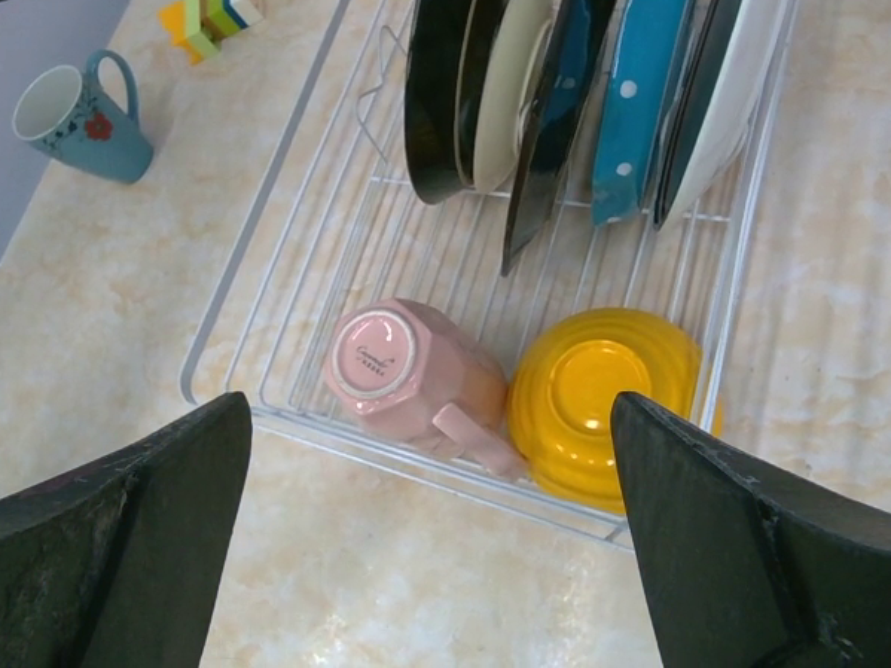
The yellow bowl and the dish rack differ in depth, and the closer of them is the yellow bowl.
To grasp the pink mug at pixel [414, 377], the gripper must open about 6.8 cm.
Between the teal mug at pixel [73, 124] and the pink mug at pixel [414, 377], the greater distance from the camera belongs to the teal mug.
Straight-line distance, the yellow bowl at pixel [612, 351] to the dish rack at pixel [344, 244]: 26.8 cm.
The vector from the pink mug at pixel [414, 377] to the teal mug at pixel [73, 124] has a length of 45.4 cm.
